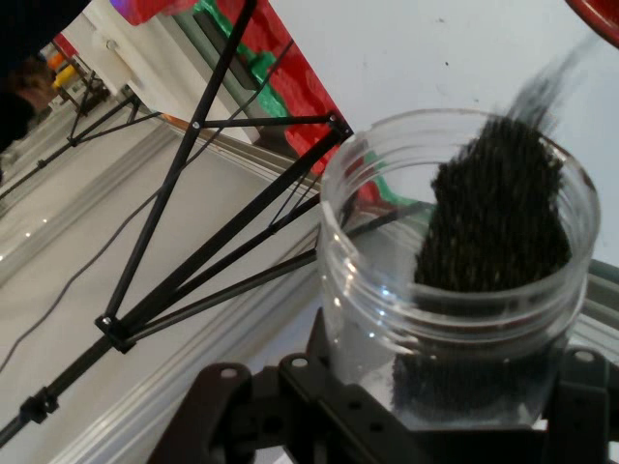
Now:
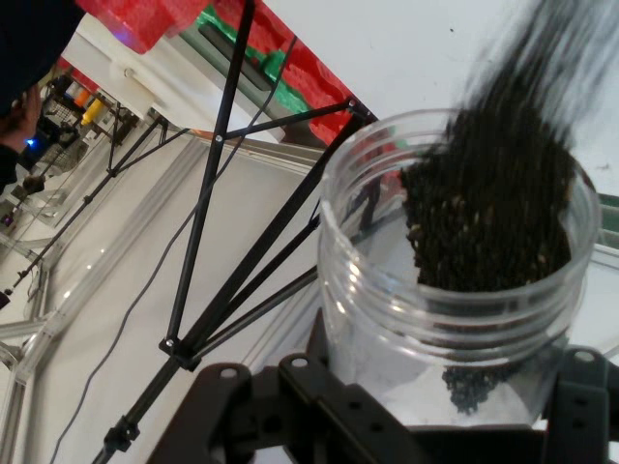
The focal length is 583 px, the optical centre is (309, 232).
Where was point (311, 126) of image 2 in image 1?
[287, 133]
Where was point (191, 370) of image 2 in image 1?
[123, 352]
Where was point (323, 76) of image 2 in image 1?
[309, 87]
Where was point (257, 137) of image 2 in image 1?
[232, 134]
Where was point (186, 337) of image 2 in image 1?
[124, 318]
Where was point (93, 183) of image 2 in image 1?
[49, 149]
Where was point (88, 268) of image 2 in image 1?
[27, 235]
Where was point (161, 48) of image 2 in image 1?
[150, 26]
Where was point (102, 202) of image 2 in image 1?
[55, 170]
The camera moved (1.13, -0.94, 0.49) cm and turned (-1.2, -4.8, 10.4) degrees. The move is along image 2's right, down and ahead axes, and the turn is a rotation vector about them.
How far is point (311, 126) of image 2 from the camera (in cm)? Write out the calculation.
In image 1: (287, 133)
Lens distortion: small
Without the rotation = (287, 133) rotated by (1.2, 4.8, -10.4) degrees = (317, 122)
Parallax in x = 317 - 311 = 6 px, too small to triangulate
Estimated depth ≈ 119.6 cm
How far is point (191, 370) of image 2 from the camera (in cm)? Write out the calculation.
In image 1: (123, 352)
Lens distortion: small
Without the rotation = (123, 352) rotated by (1.2, 4.8, -10.4) degrees = (199, 363)
Parallax in x = 199 - 191 = 8 px, too small to triangulate
Estimated depth ≈ 81.8 cm
